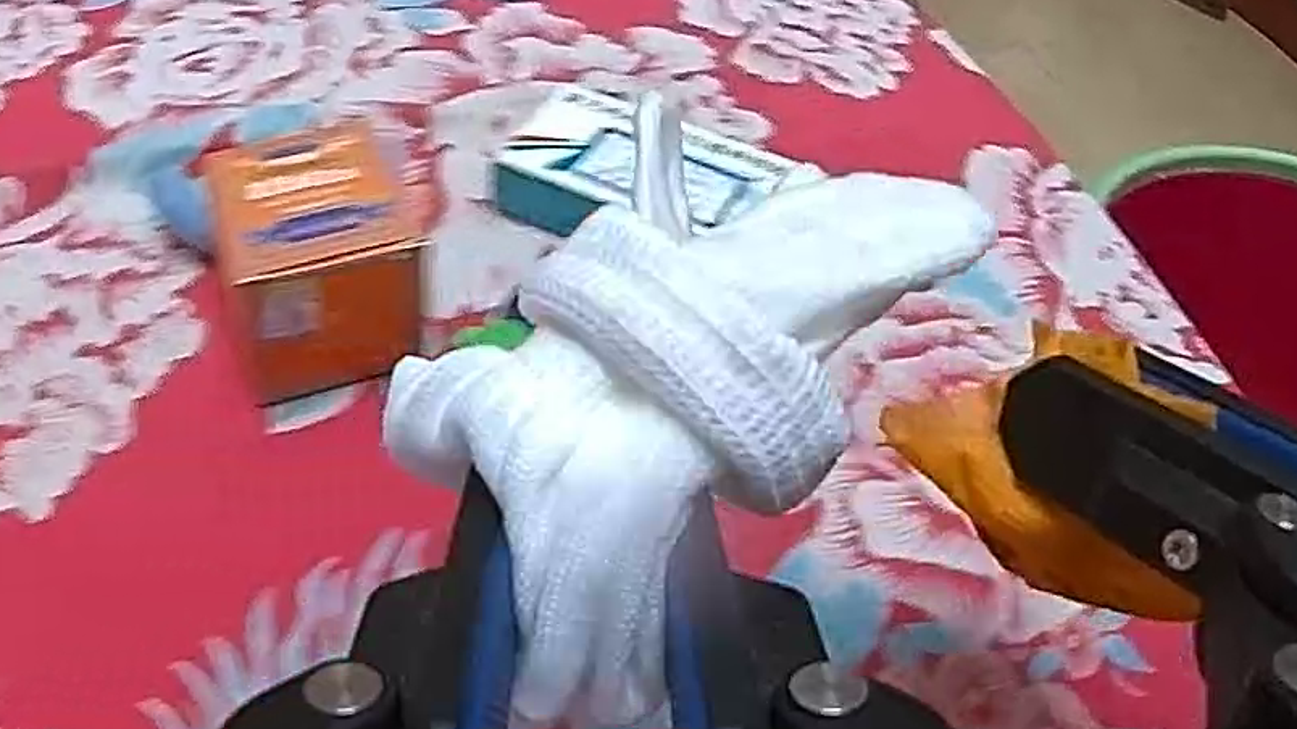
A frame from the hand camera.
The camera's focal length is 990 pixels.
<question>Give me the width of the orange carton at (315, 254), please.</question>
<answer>The true width of the orange carton at (315, 254) is 4.6 cm.</answer>
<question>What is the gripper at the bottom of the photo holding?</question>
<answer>A white knitted fabric item</answer>
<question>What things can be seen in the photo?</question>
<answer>White cloth item, orange box, teal and white box, orange-yellow item, floral cloth, grippers, red and green round object</answer>
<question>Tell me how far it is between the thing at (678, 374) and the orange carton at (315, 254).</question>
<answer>Measured in 3D, the distance from the thing at (678, 374) to the orange carton at (315, 254) is 12.6 cm.</answer>
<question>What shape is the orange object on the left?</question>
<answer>It is a box shape with flat sides and straight edges.</answer>
